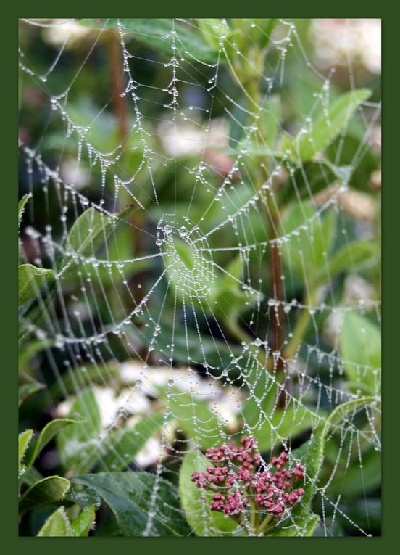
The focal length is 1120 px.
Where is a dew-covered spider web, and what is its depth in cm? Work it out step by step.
Location: (207, 255)
Edge pixels: (178, 19), (240, 534)
Apparent size = √((240 − 178)² + (534 − 19)²) = 519 px
Physical size ≈ 26.9 cm
Depth = focal length × physical size ÷ apparent size = 1120 × 26.9 ÷ 519 = 58.1 cm
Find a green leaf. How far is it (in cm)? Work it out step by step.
Location: (163, 36)
Edge pixels: (80, 20), (217, 51)
Apparent size = √((217 − 80)² + (51 − 20)²) = 140 px
Physical size ≈ 6.5 cm
Depth = focal length × physical size ÷ apparent size = 1120 × 6.5 ÷ 140 = 52.0 cm
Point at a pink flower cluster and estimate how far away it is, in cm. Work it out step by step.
Location: (249, 479)
Edge pixels: (194, 472), (303, 490)
Apparent size = √((303 − 194)² + (490 − 472)²) = 110 px
Physical size ≈ 4.7 cm
Depth = focal length × physical size ÷ apparent size = 1120 × 4.7 ÷ 110 = 47.9 cm
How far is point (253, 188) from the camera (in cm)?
56.4
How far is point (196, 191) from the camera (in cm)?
64.4
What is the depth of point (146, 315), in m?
0.58
